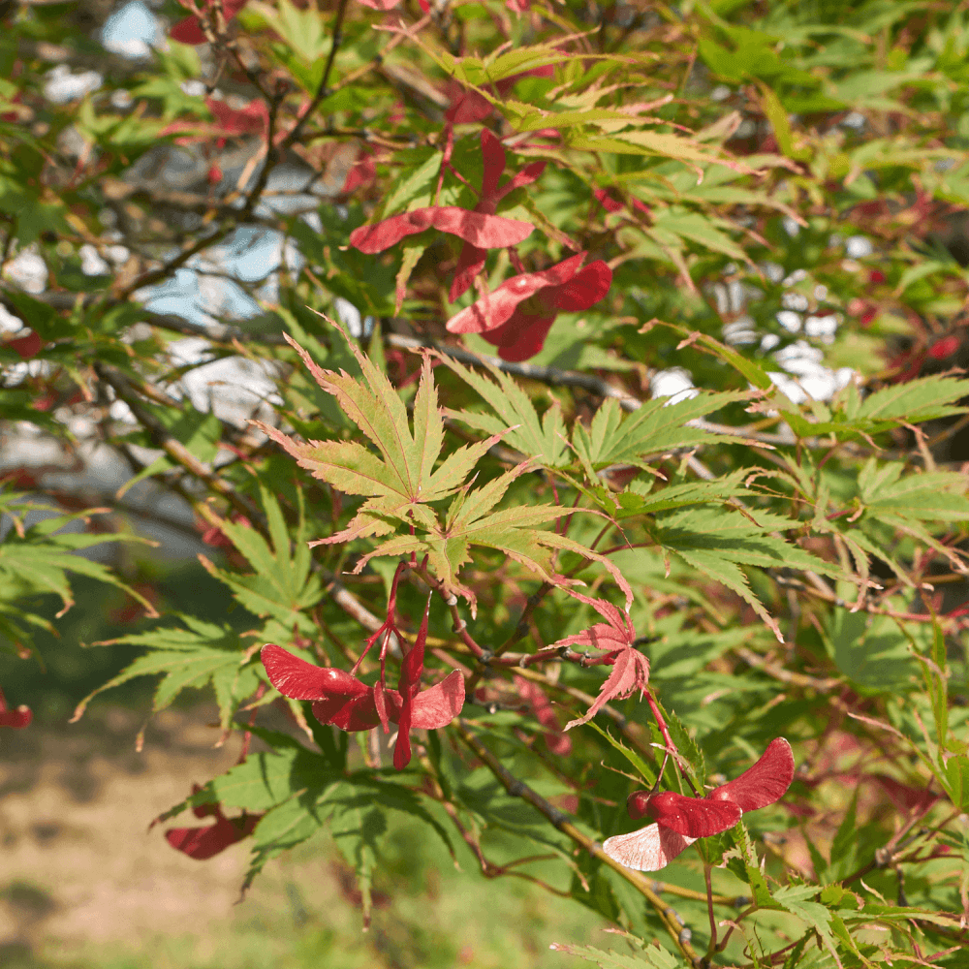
(1) What's the real length of the red winged seed at 368,700, longest dimension?
Solution: Best guess, 3.5 cm.
(2) Estimate how far from the lens the red winged seed at 368,700 is.
Solution: 18.0 cm from the camera.
(3) camera to the palmate leaf at 491,535 distance pls
Solution: It's roughly 17.0 cm from the lens.
